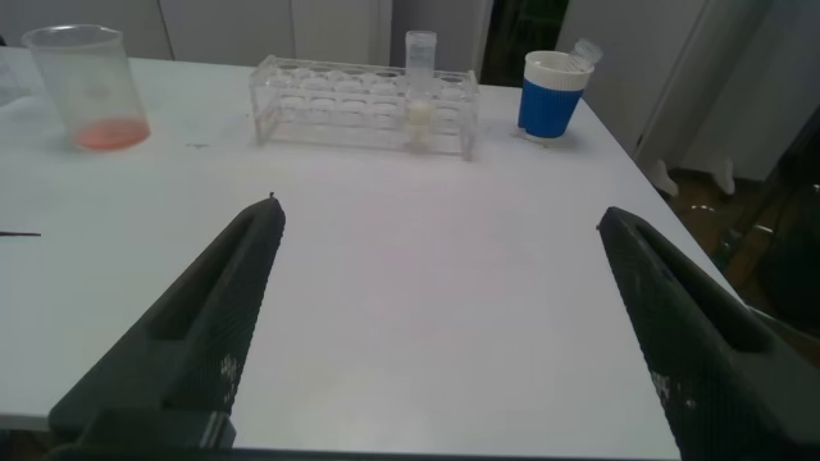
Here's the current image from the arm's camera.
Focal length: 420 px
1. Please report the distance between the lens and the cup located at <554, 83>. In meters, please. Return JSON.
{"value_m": 0.456}
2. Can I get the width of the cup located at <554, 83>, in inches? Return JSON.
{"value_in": 2.5}
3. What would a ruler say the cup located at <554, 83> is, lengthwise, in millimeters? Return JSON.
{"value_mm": 103}
